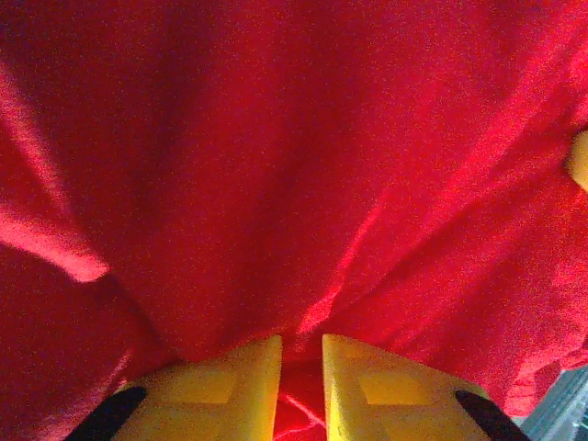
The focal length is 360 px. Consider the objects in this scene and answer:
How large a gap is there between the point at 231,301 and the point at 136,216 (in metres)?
0.027

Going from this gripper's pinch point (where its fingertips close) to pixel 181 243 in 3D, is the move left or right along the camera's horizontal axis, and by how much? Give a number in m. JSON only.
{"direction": "left", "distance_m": 0.023}

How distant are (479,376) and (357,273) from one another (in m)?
0.068

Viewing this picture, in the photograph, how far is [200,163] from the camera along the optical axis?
0.066 metres

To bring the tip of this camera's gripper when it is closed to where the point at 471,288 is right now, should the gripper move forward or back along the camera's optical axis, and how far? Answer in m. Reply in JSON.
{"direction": "forward", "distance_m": 0.021}

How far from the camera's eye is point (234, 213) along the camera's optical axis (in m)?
0.073

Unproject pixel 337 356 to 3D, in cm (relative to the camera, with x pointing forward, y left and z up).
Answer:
(7.5, -0.9, -2.9)

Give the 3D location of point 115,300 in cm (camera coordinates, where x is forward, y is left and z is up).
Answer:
(6.6, 3.3, -1.5)

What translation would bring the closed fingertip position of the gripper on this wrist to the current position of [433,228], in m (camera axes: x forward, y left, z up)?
(0.012, -0.040, 0.032)

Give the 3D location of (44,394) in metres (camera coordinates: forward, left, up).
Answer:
(0.063, 0.044, -0.031)

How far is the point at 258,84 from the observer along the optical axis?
0.218 ft

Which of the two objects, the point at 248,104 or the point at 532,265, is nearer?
the point at 248,104

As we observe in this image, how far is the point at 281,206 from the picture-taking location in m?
0.078

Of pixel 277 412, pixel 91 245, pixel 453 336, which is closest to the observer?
pixel 91 245

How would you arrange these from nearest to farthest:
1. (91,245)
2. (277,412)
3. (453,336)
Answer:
(91,245) → (277,412) → (453,336)

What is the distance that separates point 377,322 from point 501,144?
6.3cm

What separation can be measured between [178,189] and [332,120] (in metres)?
0.035

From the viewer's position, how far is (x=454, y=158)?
97 millimetres

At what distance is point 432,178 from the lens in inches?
3.80

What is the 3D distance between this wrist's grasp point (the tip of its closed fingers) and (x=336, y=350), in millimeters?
18

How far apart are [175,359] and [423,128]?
0.257 ft

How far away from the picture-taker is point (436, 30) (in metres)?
0.078

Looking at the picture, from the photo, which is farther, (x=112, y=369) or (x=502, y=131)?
(x=502, y=131)

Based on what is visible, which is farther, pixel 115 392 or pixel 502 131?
pixel 502 131

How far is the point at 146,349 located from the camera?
2.72 inches

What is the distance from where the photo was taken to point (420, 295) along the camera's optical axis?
10.6cm

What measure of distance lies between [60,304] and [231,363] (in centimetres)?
3.3
